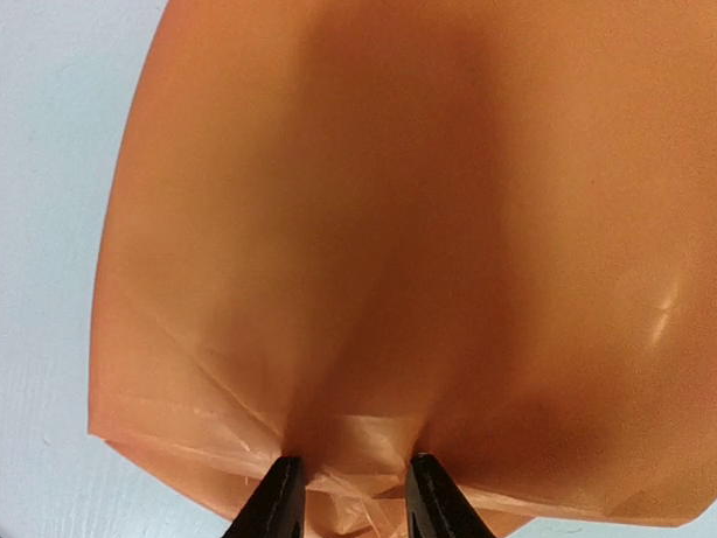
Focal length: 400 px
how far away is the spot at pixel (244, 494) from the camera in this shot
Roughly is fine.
Roughly 102 mm
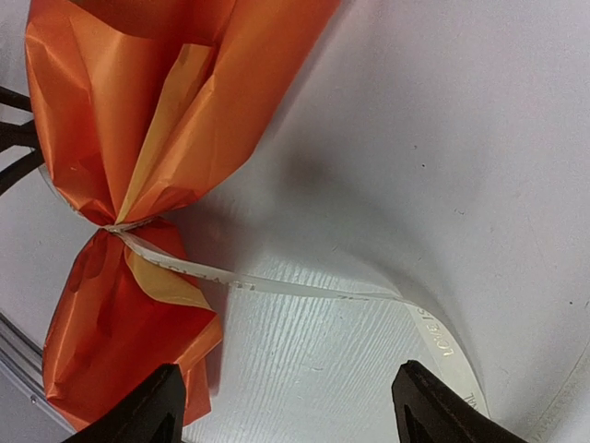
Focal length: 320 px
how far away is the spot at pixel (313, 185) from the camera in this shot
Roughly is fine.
Roughly 204 mm
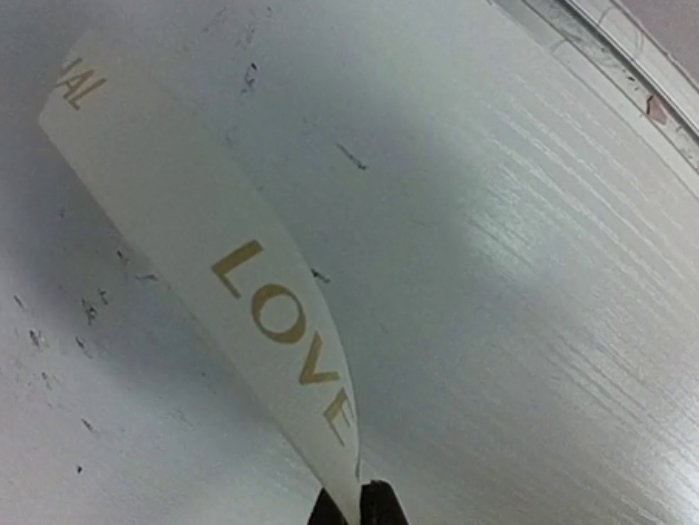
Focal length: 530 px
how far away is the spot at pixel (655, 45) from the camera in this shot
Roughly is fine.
Roughly 121 mm
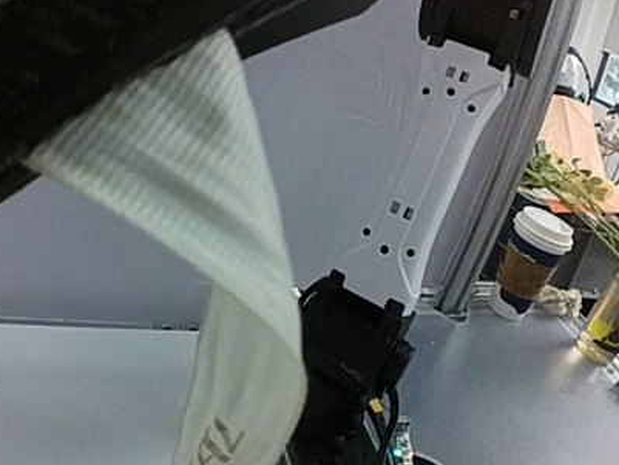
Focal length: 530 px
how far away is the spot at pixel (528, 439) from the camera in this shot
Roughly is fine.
Roughly 507 mm
